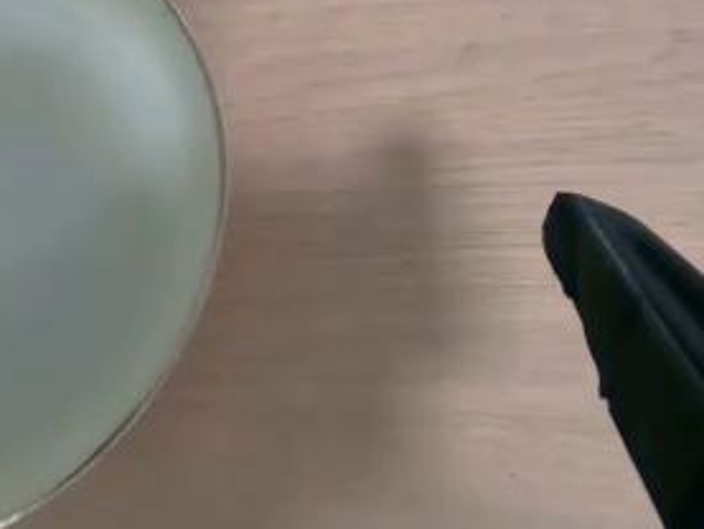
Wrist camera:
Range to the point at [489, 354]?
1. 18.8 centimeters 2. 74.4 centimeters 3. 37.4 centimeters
1. 18.8 centimeters
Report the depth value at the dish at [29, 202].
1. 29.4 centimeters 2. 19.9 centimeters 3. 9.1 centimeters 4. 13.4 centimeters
2. 19.9 centimeters
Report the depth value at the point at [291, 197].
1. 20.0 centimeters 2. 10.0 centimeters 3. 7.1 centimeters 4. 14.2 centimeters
1. 20.0 centimeters
